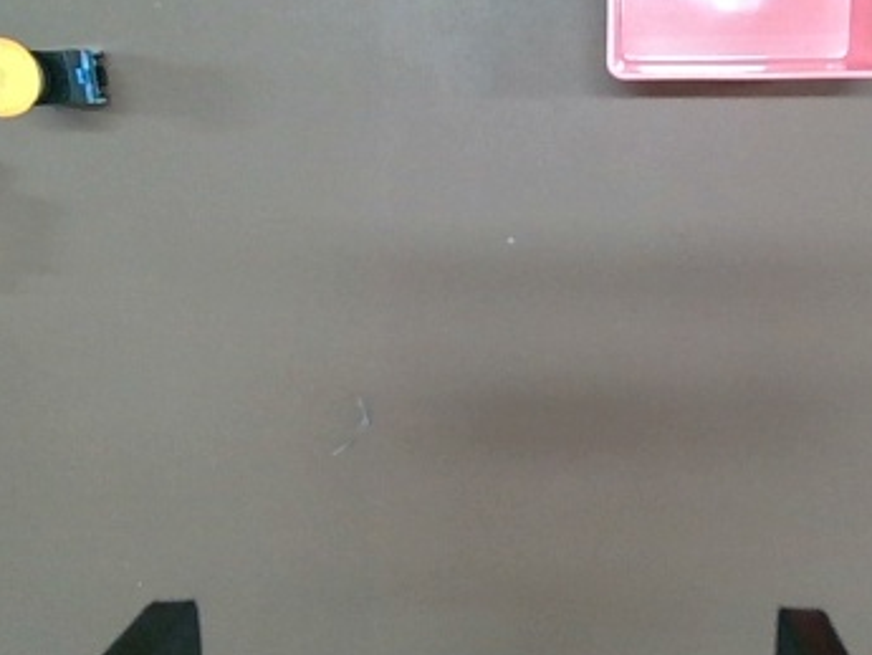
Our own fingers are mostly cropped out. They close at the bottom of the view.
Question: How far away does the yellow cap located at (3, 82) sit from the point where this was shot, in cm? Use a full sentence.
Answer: The depth of the yellow cap located at (3, 82) is 47.7 cm.

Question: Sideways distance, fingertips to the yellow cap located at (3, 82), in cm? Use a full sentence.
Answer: I need to move sideways to line up with the yellow cap located at (3, 82), and the move is 26.0 cm to the left.

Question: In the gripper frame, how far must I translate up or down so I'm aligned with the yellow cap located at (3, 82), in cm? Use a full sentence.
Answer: Measured in the wrist cam image, the yellow cap located at (3, 82)'s vertical distance from the end effector's aim line is 11.8 cm up.

